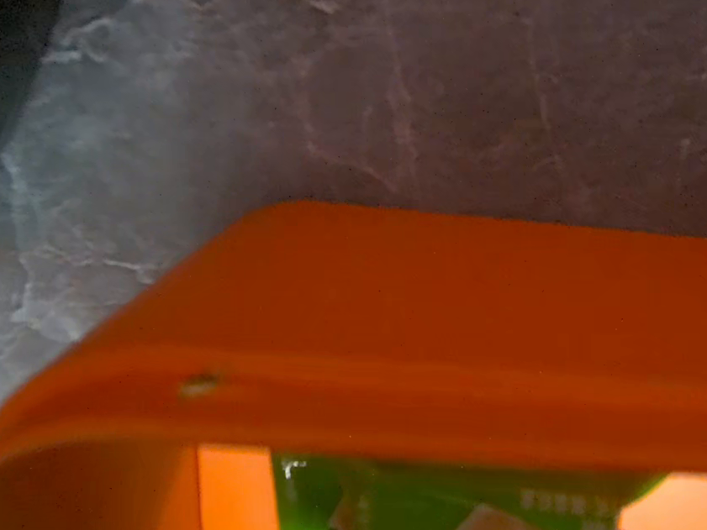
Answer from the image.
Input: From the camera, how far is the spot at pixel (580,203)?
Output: about 9.5 centimeters
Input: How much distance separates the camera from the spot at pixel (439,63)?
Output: about 9.3 centimeters
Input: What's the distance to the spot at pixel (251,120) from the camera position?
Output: about 10.3 centimeters
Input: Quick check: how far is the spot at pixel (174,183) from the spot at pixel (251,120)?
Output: about 1.8 centimeters
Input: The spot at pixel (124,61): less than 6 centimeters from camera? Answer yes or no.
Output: no
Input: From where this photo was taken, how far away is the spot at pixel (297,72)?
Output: about 9.9 centimeters
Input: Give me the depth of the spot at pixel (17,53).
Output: about 9.8 centimeters
